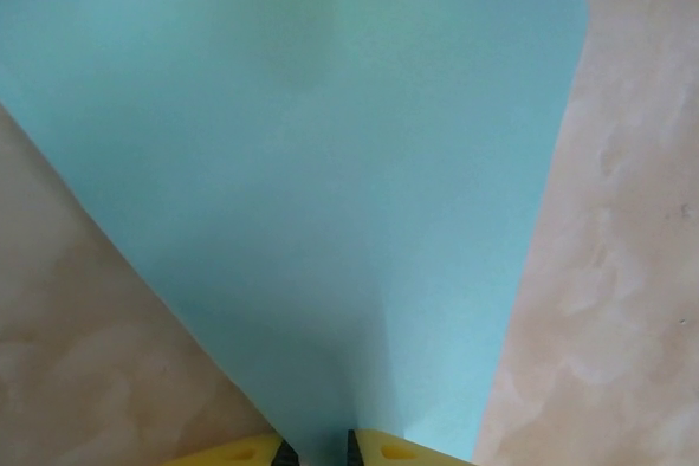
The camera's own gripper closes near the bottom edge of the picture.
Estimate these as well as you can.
How far does the paper at 316,167 lie from the point of view of this shot (centimetres)?
Answer: ~8.4 centimeters
Tell me if the tool tip is pointed at the paper at 316,167 with no more than 3 centimeters of miss.
Answer: Nope
